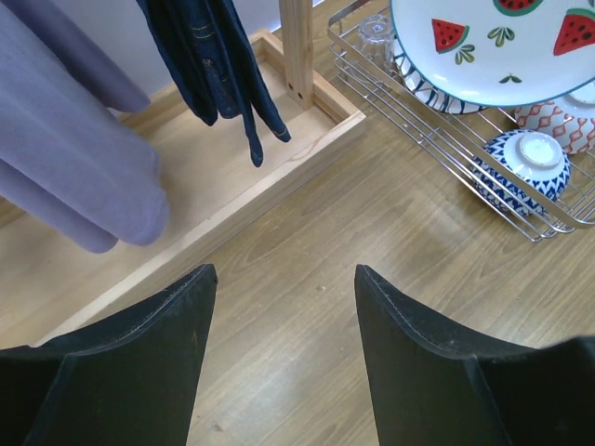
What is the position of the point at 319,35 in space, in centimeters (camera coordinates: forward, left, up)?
(62.8, -3.4, 33.3)

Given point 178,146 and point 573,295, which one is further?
point 178,146

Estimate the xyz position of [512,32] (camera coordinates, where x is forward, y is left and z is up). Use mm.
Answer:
(325, -192, 175)

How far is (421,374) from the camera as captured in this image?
0.225ft

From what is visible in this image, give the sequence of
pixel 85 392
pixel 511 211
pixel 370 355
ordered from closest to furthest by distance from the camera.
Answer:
pixel 85 392, pixel 370 355, pixel 511 211

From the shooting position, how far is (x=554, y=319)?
0.42 m

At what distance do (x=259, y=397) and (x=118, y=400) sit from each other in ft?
1.23

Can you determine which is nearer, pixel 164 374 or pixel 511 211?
pixel 164 374

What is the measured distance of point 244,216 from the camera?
0.47 metres

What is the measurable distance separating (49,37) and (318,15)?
18.73 inches

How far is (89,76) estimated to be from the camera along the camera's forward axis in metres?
0.35

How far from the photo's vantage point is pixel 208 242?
45.6cm

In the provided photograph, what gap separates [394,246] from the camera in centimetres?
47.0

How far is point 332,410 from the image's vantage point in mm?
400

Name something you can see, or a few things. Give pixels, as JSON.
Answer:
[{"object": "wooden tray", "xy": [233, 199]}]

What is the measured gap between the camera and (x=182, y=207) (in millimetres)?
506

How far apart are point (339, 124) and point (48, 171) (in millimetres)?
341

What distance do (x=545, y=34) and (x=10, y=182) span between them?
44.3 cm
